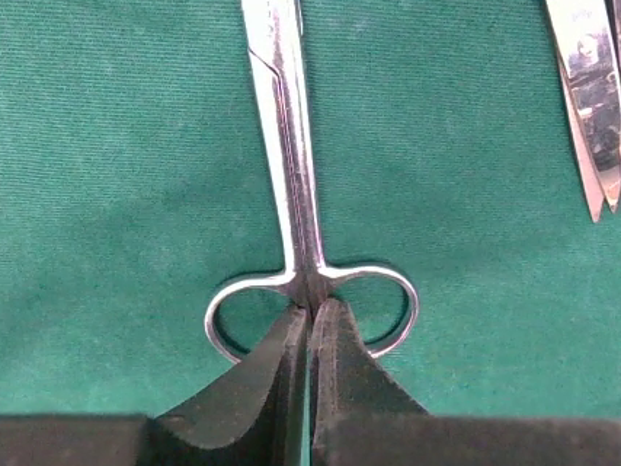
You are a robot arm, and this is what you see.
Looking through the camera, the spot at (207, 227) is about 13.1 cm away.
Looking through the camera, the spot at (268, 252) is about 13.6 cm away.
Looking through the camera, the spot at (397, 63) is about 11.3 cm away.
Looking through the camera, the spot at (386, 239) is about 13.5 cm away.
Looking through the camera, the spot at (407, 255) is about 13.8 cm away.
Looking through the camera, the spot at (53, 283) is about 13.8 cm away.
